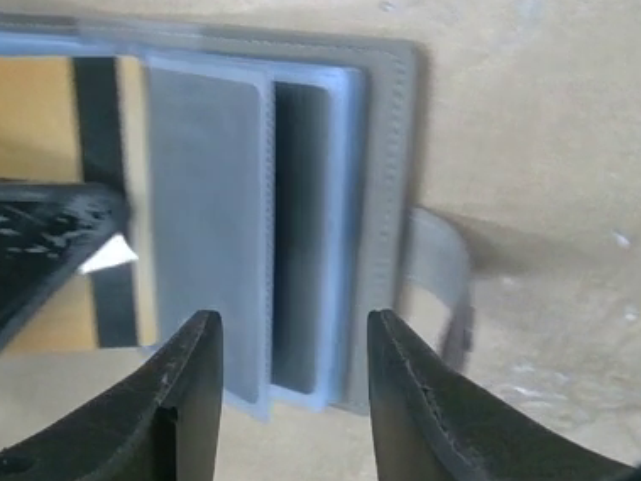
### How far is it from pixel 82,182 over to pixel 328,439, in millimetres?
That's roughly 106 millimetres.

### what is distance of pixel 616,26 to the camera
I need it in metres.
It's about 0.164 metres away.

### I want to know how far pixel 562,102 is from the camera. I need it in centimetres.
17.3 centimetres from the camera.

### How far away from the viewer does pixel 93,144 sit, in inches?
Around 7.8 inches.

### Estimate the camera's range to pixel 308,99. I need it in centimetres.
Looks like 18.5 centimetres.

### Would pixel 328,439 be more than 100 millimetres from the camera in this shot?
yes

